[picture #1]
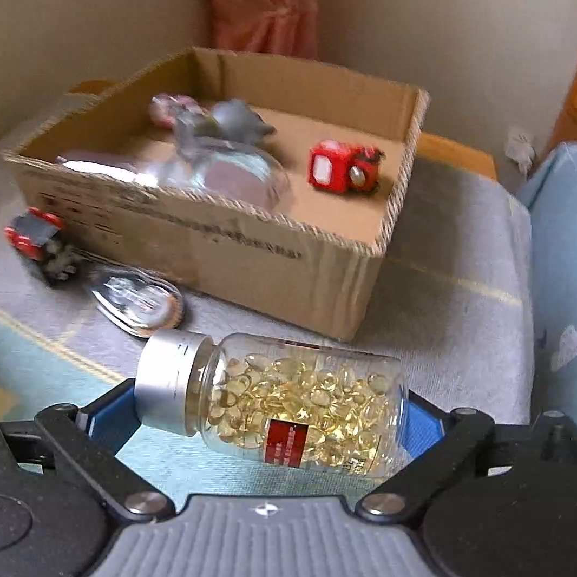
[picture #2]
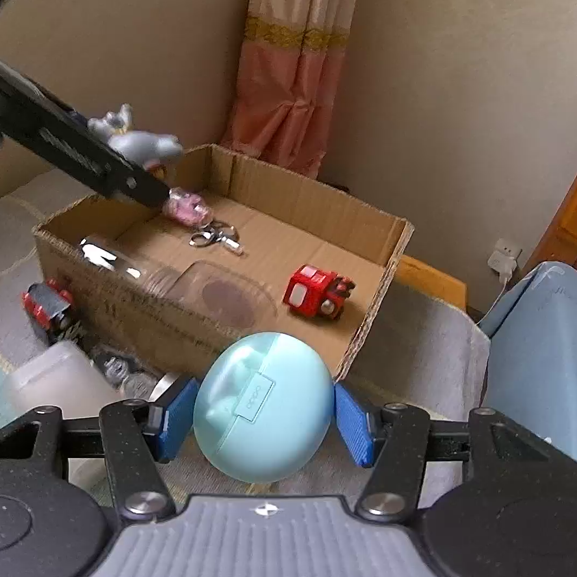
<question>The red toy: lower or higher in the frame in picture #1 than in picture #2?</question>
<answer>Higher.</answer>
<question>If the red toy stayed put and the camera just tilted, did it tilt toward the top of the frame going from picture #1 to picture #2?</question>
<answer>Yes.</answer>
